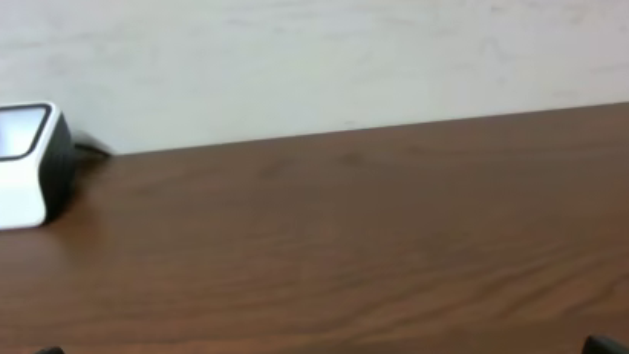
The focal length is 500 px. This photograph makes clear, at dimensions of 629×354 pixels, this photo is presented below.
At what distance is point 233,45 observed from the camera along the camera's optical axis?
1.862 feet

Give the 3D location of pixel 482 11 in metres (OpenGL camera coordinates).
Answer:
(0.193, 0.189, -0.579)

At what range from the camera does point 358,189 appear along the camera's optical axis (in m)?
0.488

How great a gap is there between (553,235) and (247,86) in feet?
1.199

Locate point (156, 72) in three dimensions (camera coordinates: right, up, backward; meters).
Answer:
(-0.179, 0.118, -0.572)

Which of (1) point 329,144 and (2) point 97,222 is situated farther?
(1) point 329,144

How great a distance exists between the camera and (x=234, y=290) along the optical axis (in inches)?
14.44

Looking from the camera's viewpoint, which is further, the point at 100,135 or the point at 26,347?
the point at 100,135

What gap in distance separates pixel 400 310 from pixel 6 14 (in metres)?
0.504

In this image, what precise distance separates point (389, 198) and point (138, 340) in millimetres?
253

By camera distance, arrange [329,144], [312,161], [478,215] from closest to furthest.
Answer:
[478,215]
[312,161]
[329,144]

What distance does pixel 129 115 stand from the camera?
0.592 meters

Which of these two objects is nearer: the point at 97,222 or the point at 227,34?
the point at 97,222

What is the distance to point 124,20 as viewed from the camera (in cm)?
54.6

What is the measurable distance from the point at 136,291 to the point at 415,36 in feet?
1.352

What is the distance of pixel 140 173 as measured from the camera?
552 mm

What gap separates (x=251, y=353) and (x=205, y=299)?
67 millimetres

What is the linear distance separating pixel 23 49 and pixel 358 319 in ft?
1.550

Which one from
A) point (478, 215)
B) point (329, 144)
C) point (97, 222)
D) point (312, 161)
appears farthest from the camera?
point (329, 144)

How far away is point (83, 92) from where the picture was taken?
57.5 centimetres

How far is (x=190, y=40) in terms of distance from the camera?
561mm

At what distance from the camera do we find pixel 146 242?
43.2 centimetres

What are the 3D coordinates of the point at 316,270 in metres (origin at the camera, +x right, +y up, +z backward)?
(0.001, -0.072, -0.380)
